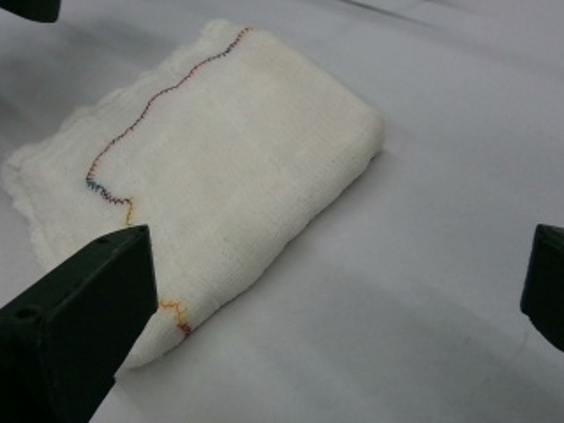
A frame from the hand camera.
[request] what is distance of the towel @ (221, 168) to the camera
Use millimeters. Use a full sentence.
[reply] The distance from the camera to the towel @ (221, 168) is 156 millimeters.
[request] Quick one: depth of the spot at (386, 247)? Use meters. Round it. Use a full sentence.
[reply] The spot at (386, 247) sits 0.14 meters from the camera.
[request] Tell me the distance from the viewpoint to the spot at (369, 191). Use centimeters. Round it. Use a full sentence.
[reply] Measured from the camera, the spot at (369, 191) is 16 centimeters away.
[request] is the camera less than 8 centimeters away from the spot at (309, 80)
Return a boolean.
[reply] False
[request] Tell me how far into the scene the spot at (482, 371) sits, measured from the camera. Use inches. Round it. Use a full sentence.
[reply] In camera coordinates, the spot at (482, 371) has a depth of 4 inches.
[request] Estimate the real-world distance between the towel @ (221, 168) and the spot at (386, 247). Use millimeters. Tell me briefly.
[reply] Straight-line distance, the towel @ (221, 168) to the spot at (386, 247): 72 millimeters.
